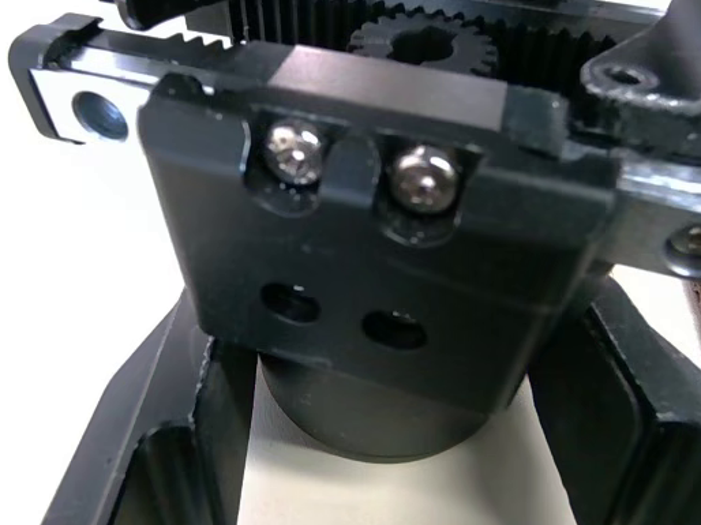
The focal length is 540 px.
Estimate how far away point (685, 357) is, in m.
0.063
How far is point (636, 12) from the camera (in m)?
0.062
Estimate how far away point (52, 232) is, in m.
0.117
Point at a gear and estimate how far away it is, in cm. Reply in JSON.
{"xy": [420, 40], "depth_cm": 6.0}
